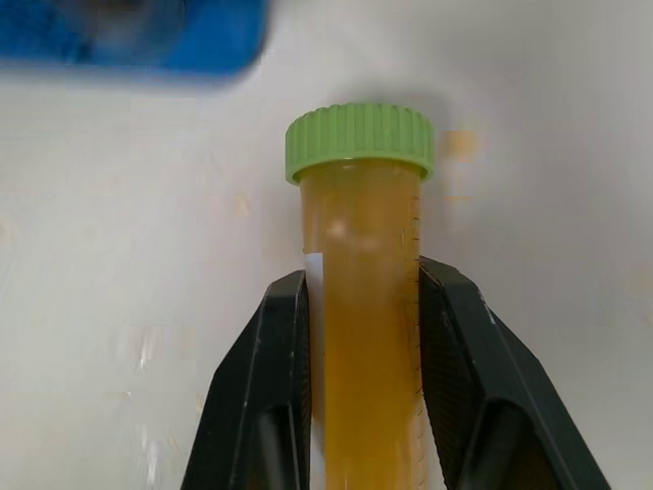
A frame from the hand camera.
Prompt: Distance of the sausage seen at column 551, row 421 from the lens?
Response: I don't see any sausage in this image.

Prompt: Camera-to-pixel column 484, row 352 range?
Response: 0.063 m.

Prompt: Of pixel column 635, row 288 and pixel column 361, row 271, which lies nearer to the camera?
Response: Pixel column 361, row 271.

